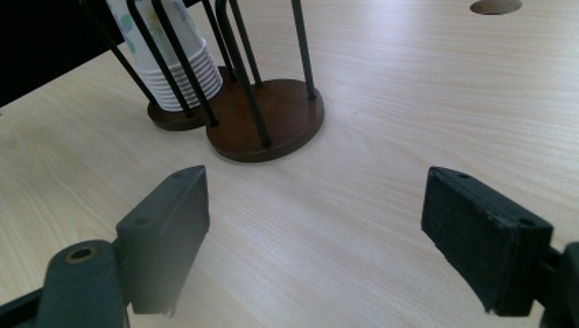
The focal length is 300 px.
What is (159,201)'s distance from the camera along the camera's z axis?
7.3cm

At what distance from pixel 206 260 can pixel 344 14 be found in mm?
370

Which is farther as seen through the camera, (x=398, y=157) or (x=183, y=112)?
(x=183, y=112)

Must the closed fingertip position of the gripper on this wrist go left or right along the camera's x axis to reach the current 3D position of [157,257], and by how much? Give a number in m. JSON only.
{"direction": "left", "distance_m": 0.038}

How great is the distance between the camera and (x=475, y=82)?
245 mm

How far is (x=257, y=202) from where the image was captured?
0.677 feet

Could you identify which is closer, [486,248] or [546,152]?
[486,248]

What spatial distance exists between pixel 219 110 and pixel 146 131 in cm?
8.5

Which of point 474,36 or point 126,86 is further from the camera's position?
point 126,86

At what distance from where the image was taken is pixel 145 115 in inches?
13.02

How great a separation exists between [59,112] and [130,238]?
1.418ft

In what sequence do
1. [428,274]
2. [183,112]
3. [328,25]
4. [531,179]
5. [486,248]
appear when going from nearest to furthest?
[486,248], [428,274], [531,179], [183,112], [328,25]

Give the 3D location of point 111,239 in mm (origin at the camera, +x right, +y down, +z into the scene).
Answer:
(-128, 54, 212)

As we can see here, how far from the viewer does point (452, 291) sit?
0.463 ft

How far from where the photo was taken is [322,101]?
0.273m

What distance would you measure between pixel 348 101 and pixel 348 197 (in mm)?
107

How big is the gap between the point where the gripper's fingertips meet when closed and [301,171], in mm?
106

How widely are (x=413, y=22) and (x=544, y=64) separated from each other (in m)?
0.149

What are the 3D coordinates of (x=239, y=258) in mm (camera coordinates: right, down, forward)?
(-29, 57, 179)

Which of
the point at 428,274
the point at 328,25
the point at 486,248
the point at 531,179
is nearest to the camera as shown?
the point at 486,248

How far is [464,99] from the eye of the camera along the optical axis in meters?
0.234

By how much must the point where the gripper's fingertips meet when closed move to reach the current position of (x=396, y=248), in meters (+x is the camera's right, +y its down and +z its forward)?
(0.050, 0.037, 0.050)

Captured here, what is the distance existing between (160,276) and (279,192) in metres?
0.144

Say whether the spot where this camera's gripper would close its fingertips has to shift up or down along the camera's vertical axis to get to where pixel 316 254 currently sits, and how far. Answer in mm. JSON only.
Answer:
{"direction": "down", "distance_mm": 44}

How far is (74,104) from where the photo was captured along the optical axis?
398 millimetres

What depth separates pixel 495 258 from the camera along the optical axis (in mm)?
67

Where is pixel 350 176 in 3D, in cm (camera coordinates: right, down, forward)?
(4.3, 0.8, 20.4)
